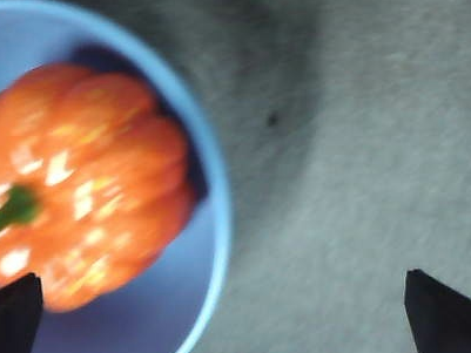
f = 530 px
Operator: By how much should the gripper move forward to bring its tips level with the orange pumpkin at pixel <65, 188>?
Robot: 0.046 meters
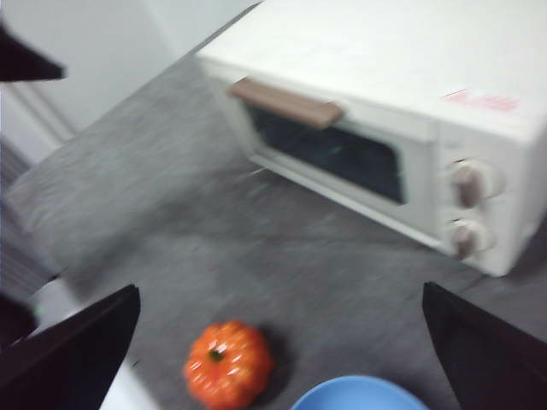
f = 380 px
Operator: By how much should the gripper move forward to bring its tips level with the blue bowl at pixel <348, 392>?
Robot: 0.143 meters
